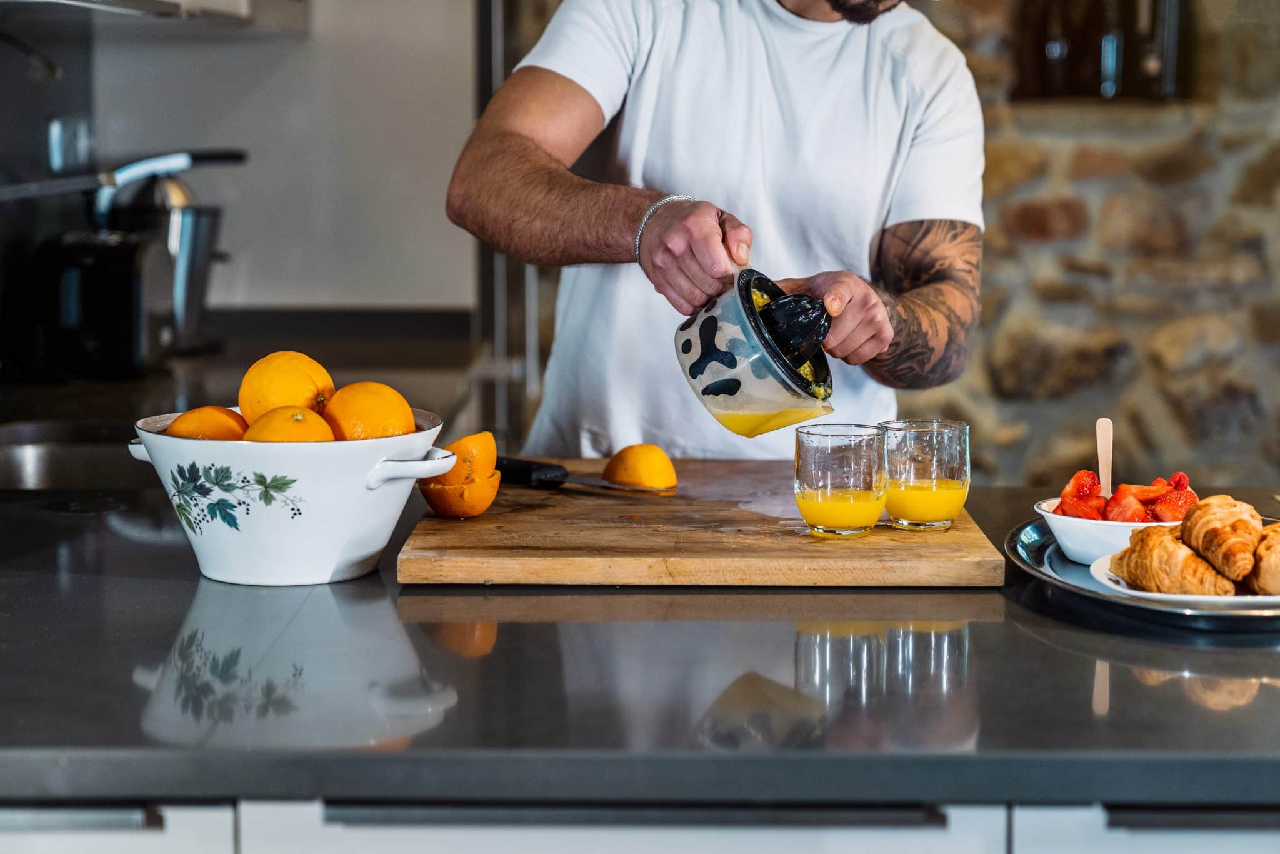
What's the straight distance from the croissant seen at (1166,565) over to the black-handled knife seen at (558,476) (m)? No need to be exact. 0.6m
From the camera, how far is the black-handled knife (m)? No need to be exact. 1.9m
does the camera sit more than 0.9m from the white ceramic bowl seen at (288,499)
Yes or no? yes
